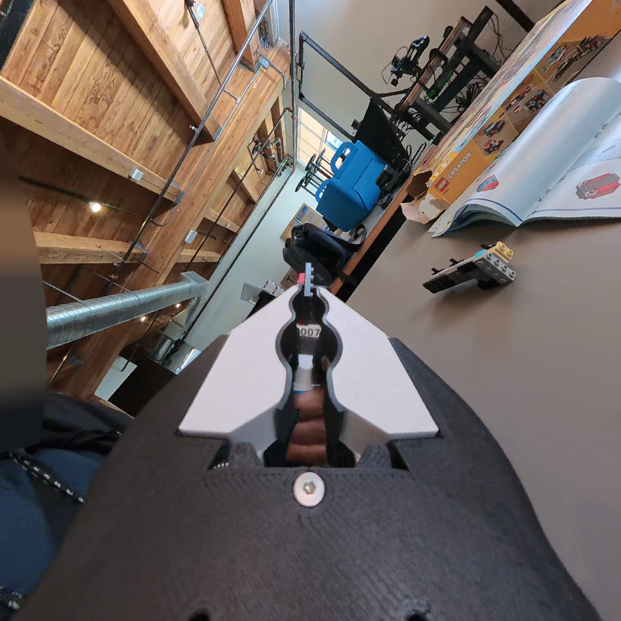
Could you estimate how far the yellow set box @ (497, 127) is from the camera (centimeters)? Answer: Close to 34.3 cm.
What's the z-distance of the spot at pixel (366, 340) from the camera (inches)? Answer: It's 3.7 in away.
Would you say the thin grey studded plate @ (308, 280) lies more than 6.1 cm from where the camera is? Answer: Yes.
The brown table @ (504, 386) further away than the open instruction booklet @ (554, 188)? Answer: No.
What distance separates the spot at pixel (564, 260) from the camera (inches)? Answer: Close to 6.9 in.
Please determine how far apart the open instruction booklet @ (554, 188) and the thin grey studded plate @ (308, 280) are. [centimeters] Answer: About 23.1 cm, straight-line.
